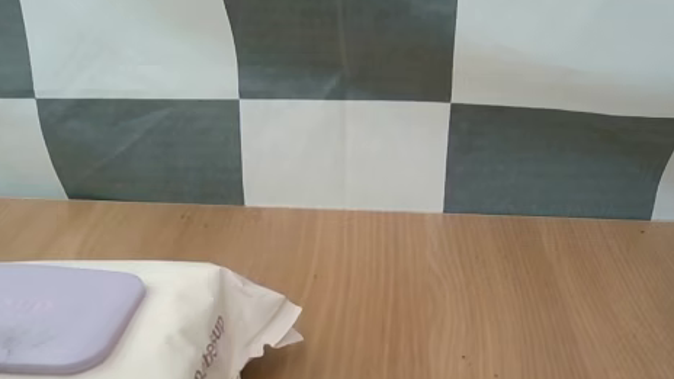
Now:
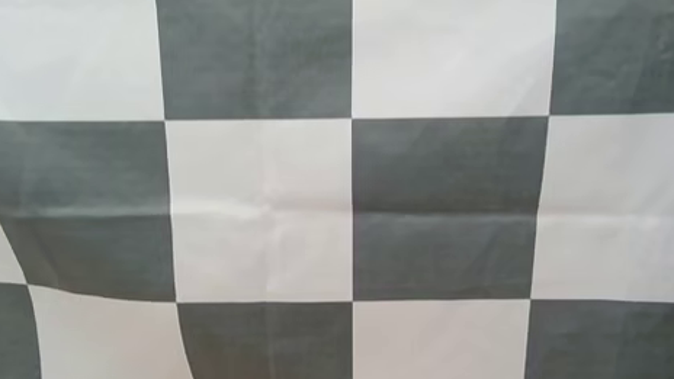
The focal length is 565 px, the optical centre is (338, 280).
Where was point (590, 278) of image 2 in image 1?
out of view
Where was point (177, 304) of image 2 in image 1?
out of view
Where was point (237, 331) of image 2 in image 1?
out of view
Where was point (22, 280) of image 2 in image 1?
out of view
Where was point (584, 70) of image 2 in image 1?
out of view
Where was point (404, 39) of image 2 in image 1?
out of view
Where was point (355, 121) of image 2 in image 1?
out of view
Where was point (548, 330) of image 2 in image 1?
out of view
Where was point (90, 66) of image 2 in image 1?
out of view
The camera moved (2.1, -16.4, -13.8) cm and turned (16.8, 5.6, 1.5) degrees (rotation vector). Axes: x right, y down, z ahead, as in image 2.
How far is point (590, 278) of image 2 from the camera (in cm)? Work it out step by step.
Same point in image 1: out of view, so can't triangulate
Depth by eye ~ 49.1 cm
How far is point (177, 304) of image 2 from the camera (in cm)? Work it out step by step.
Same point in image 1: out of view, so can't triangulate
Depth by eye ~ 50.9 cm
